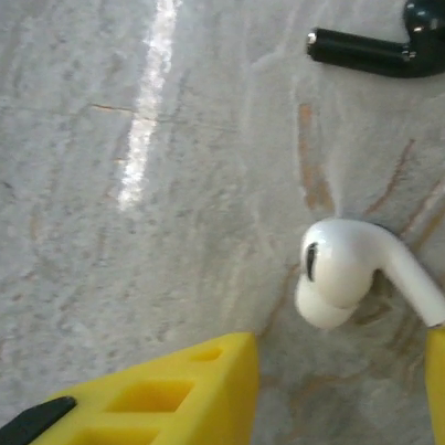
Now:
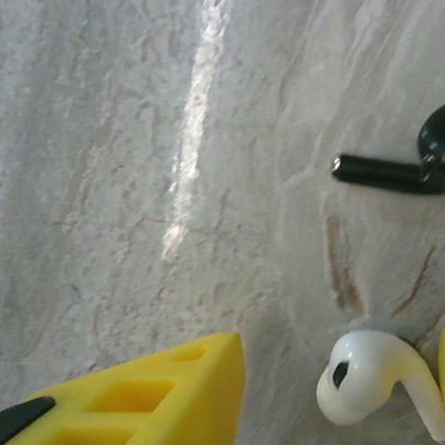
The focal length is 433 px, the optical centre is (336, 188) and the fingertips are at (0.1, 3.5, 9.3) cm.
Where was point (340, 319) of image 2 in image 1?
[309, 219]
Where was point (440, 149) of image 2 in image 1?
[428, 17]
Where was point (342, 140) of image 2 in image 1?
[319, 17]
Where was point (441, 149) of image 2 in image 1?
[429, 17]
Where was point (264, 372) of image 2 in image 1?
[225, 278]
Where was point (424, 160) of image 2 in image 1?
[410, 33]
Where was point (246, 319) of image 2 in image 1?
[206, 220]
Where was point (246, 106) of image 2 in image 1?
out of view
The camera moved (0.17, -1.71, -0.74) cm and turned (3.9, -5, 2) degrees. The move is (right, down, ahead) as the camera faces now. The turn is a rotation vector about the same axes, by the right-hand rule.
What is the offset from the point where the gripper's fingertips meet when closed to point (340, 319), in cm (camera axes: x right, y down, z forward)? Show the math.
Same point in image 1: (309, 219)
Lens distortion: small
With the camera's turn undone = (309, 219) rotated by (-3.9, 5, -2) degrees = (348, 249)
Disparity in y = 249 - 319 = -70 px
Pixels from centre = 249 - 188 = 61 px
Depth = (focal length * move down - pixels from centre * move ahead) / disparity = (433 * (-1.71) - 61 * (-0.74)) / (-70) = (-740.43 - (-45.14)) / (-70) = -695.29 / (-70) = 9.9 cm
Right of the camera = (x - centre x) * depth / focal length = (340 - 336) * 9.9 / 433 = 0.1 cm
Down from the camera = (y - centre y) * depth / focal length = (319 - 188) * 9.9 / 433 = 3.0 cm
Offset = (right, down, depth) - fingertips = (0.1, 3.0, 9.9) - (0.1, 3.5, 9.3) = (0.0, -0.5, 0.6) cm
Would the fingertips close on that exact spot? maybe
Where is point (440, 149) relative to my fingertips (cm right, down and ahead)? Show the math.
Same point in image 1: (428, 17)
Lens distortion: small
With the camera's turn undone = (428, 17) rotated by (-3.9, 5, -2) degrees = (460, 43)
Disparity in y = 43 - 149 = -106 px
Pixels from centre = 43 - 188 = -145 px
Depth = (focal length * move down - pixels from centre * move ahead) / disparity = (433 * (-1.71) - (-145) * (-0.74)) / (-106) = (-740.43 - 107.3) / (-106) = -847.73 / (-106) = 8.0 cm
Right of the camera = (x - centre x) * depth / focal length = (440 - 336) * 8.0 / 433 = 1.9 cm
Down from the camera = (y - centre y) * depth / focal length = (149 - 188) * 8.0 / 433 = -0.7 cm
Offset = (right, down, depth) - fingertips = (1.9, -0.7, 8.0) - (0.1, 3.5, 9.3) = (1.8, -4.2, -1.3) cm
Would the fingertips close on that exact spot? no
